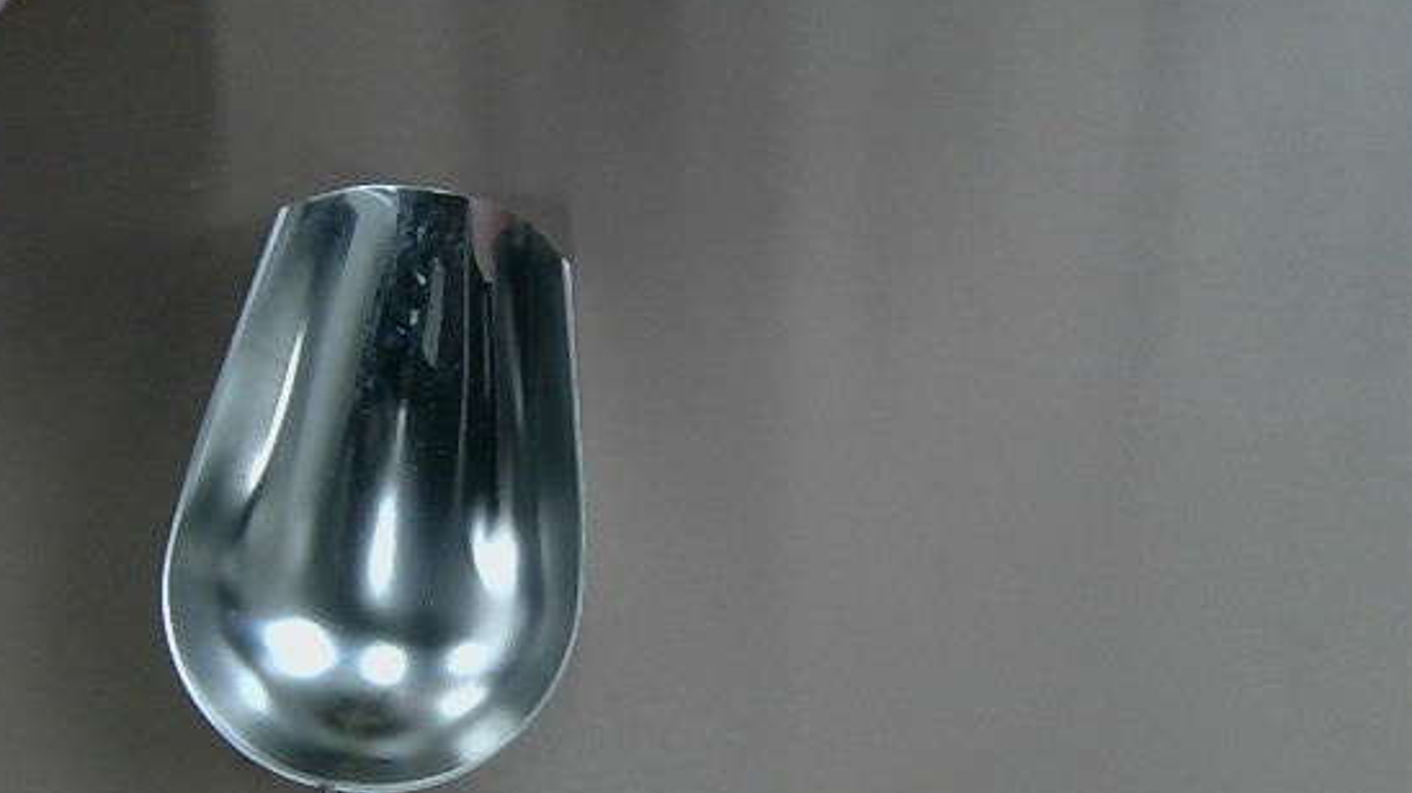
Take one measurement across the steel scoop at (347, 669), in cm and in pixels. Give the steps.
Physical span ≈ 8.9 cm
Endpoints: (179, 669), (560, 669)
Span in the image = 560 - 179 = 381 px
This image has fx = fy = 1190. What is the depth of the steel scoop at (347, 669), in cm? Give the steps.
Distance = focal length * physical span / span in the image = 1190 * 8.9 / 381 = 27.8 cm
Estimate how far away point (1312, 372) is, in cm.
33.5
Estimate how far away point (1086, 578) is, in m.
0.343
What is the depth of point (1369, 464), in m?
0.343
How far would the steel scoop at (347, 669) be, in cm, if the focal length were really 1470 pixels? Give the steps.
Distance = focal length * physical span / span in the image = 1470 * 8.9 / 381 = 34.3 cm
